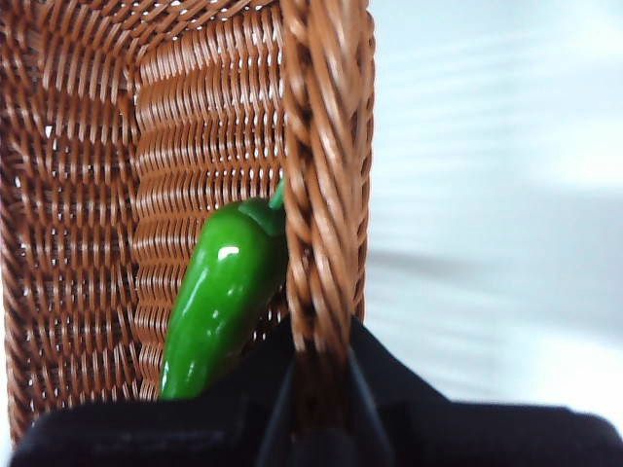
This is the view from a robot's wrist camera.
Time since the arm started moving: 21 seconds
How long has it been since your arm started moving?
It has been 21 seconds since my arm started moving.
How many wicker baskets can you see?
Just one
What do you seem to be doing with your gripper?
Gripping the basket's woven rim or handle
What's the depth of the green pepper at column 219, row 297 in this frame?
Maybe 14.1 centimeters.
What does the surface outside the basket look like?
It is a pale, whitish surface.
